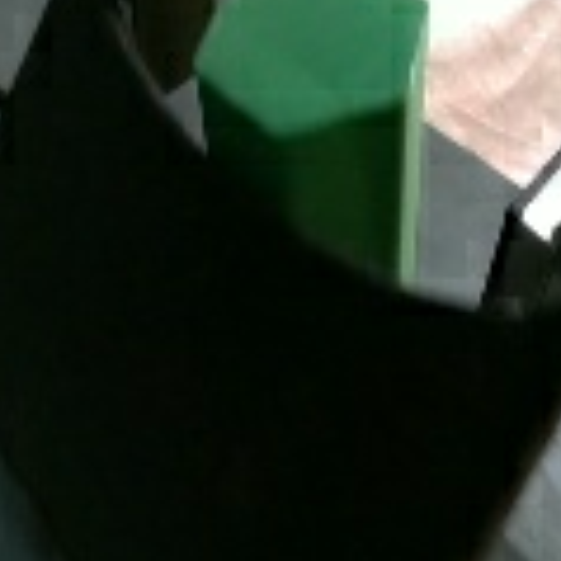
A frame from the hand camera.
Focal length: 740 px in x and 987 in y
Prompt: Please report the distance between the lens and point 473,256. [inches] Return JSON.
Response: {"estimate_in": 16.9}

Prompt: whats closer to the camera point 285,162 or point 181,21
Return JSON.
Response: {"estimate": "point 285,162"}

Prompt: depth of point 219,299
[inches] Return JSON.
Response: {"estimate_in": 4.7}

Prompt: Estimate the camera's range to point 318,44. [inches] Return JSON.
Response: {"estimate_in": 5.0}

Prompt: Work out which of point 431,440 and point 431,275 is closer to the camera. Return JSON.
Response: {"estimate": "point 431,440"}

